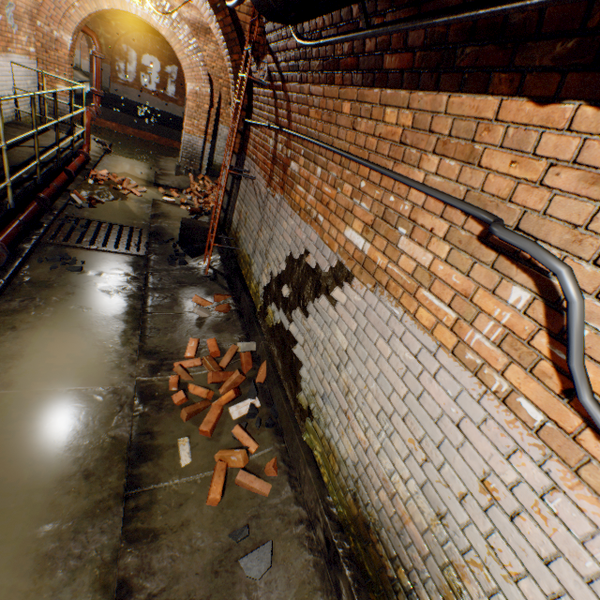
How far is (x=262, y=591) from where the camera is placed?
2.14m

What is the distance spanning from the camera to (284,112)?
371cm

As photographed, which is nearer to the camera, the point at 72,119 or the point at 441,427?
the point at 441,427

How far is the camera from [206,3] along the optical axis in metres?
4.59

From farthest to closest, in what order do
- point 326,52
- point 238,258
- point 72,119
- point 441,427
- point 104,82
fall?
point 104,82, point 72,119, point 238,258, point 326,52, point 441,427

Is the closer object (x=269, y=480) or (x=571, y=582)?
(x=571, y=582)

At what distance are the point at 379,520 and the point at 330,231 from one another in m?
2.20

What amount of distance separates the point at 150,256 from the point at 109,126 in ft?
64.1

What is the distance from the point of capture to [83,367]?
3.47 meters

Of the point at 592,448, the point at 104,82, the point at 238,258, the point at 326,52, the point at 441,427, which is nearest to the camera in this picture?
the point at 592,448

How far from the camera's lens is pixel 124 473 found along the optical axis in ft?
8.91

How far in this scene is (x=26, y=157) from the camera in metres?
5.62

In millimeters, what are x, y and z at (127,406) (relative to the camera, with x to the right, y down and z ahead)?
(-1877, 1155, 3256)

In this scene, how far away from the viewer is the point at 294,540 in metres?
2.33

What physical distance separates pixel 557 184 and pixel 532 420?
93 cm

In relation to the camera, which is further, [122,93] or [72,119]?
[122,93]

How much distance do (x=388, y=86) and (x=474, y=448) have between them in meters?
2.13

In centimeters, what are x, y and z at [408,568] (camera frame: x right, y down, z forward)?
(62, 154, 172)

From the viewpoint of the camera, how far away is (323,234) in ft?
9.22

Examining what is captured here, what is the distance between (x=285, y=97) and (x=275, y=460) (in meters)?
4.02

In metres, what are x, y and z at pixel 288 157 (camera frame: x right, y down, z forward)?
(-0.14, -1.73, 3.66)

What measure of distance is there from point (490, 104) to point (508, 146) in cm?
21

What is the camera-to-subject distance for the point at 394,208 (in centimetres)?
197
